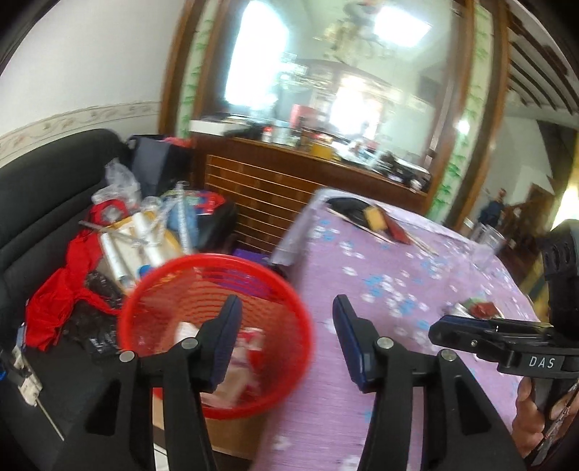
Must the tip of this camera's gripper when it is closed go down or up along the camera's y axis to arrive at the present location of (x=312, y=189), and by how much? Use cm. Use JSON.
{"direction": "up", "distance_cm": 26.3}

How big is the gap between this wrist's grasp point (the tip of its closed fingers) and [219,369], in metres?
0.068

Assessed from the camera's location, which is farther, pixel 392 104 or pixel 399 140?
pixel 399 140

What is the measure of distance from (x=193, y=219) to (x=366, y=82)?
101.7 centimetres

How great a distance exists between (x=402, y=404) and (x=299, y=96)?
3.902ft

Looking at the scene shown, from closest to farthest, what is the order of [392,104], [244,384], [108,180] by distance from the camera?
[244,384], [108,180], [392,104]

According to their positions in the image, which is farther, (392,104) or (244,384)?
(392,104)

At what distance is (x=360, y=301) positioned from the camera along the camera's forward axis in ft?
1.091

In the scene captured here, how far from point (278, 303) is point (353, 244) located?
271 mm

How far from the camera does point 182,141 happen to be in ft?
3.126

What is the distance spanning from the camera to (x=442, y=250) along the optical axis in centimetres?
60.1

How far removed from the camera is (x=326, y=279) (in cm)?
35.8

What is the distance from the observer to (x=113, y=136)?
0.709m

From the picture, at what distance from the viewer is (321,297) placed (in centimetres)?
32.2

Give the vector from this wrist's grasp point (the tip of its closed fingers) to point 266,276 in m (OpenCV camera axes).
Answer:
(-0.027, 0.010, 0.153)

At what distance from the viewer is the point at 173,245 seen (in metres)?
0.672

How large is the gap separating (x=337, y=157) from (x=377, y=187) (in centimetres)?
22.1

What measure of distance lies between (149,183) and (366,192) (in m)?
0.961

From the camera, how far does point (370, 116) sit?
0.910 meters

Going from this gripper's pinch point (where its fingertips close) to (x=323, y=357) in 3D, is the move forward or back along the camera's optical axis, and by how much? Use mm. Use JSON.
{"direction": "forward", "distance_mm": 104}

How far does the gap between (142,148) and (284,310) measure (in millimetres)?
952

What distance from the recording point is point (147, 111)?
3.396 ft

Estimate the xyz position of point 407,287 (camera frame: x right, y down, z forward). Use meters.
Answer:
(0.237, 0.090, 0.390)

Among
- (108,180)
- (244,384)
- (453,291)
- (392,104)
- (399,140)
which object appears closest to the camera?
(244,384)

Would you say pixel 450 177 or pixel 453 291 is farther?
pixel 450 177

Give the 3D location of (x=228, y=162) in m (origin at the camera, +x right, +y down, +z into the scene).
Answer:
(-0.288, -0.382, 0.997)

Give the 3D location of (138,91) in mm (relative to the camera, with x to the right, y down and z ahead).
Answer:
(-903, -910, 882)
